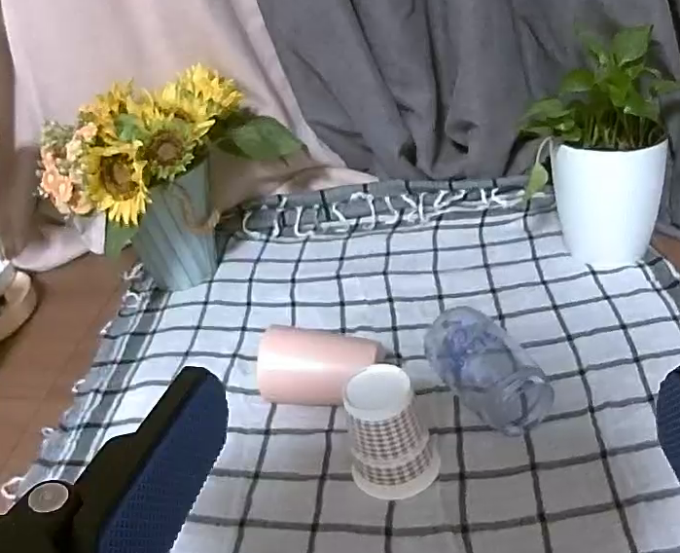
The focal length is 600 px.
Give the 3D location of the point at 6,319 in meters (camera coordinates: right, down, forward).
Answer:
(-0.484, 0.074, 0.768)

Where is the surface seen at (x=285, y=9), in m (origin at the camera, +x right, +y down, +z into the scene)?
(-0.081, -0.349, 0.737)

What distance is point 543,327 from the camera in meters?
0.597

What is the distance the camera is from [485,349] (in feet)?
1.601

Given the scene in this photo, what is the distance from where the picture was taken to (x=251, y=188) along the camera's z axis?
0.881 meters

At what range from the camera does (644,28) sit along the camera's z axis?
22.95 inches

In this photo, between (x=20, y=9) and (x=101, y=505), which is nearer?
(x=101, y=505)

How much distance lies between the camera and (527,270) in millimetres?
691

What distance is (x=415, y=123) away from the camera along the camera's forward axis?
0.795 metres

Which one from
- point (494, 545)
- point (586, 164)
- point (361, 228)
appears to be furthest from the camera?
point (361, 228)

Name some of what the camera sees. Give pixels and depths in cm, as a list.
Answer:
- white plant pot (608,198): 60.6 cm
- sunflower vase (161,173): 64.3 cm
- pink cup (316,365): 53.2 cm
- checked paper cup (391,433): 42.8 cm
- checked cloth (482,524): 41.6 cm

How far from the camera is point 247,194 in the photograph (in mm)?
884

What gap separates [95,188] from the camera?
2.103 feet

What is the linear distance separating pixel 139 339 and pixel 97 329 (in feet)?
0.300

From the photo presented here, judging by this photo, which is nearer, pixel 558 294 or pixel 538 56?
pixel 558 294

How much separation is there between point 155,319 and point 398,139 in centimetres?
40.6

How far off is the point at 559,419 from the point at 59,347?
2.012 feet

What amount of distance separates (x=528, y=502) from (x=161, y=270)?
0.558 m
